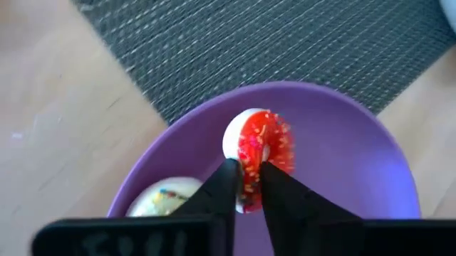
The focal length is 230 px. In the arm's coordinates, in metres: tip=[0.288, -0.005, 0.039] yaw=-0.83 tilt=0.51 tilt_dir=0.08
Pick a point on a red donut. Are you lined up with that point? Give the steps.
Red donut: at (260, 151)
Going straight down, the gripper lands at: (222, 162)
Error right in the picture ≈ 0.002 m
Error up in the picture ≈ 0.009 m
Picture right, in the arm's axes = (cos(yaw), sin(yaw)) = (cos(-0.83), sin(-0.83)) = (0.675, -0.738)
Picture up, in the arm's axes = (-sin(yaw), cos(yaw)) = (0.738, 0.675)
Move = error right · picture right + error up · picture up = 0.002 · (0.675, -0.738) + 0.009 · (0.738, 0.675) = (0.008, 0.005) m
New position = tip + move = (0.288, -0.005) + (0.008, 0.005) = (0.296, 0.000) m
Length of the move = √(0.008² + 0.005²) = 0.009 m
Lined up (within 0.02 m)? 0.009 < 0.02, so yes
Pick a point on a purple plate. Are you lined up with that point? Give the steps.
Purple plate: at (356, 153)
Going straight down, the gripper lands at: (222, 162)
Error right in the picture ≈ 0.097 m
Error up in the picture ≈ 0.004 m
Picture right, in the arm's axes = (cos(yaw), sin(yaw)) = (cos(-0.83), sin(-0.83)) = (0.675, -0.738)
Picture up, in the arm's axes = (-sin(yaw), cos(yaw)) = (0.738, 0.675)
Move = error right · picture right + error up · picture up = 0.097 · (0.675, -0.738) + 0.004 · (0.738, 0.675) = (0.068, -0.069) m
New position = tip + move = (0.288, -0.005) + (0.068, -0.069) = (0.356, -0.074) m
Length of the move = √(0.068² + (-0.069)²) = 0.097 m
Lined up (within 0.02 m)? 0.097 ≥ 0.02, so no
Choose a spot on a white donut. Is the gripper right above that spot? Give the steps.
White donut: at (165, 199)
Going straight down, the gripper lands at: (222, 162)
Error right in the picture ≈ -0.038 m
Error up in the picture ≈ -0.014 m
Picture right, in the arm's axes = (cos(yaw), sin(yaw)) = (cos(-0.83), sin(-0.83)) = (0.675, -0.738)
Picture up, in the arm's axes = (-sin(yaw), cos(yaw)) = (0.738, 0.675)
Move = error right · picture right + error up · picture up = -0.038 · (0.675, -0.738) + (-0.014) · (0.738, 0.675) = (-0.036, 0.019) m
New position = tip + move = (0.288, -0.005) + (-0.036, 0.019) = (0.252, 0.014) m
Length of the move = √((-0.036)² + 0.019²) = 0.041 m
Lined up (within 0.02 m)? 0.041 ≥ 0.02, so no
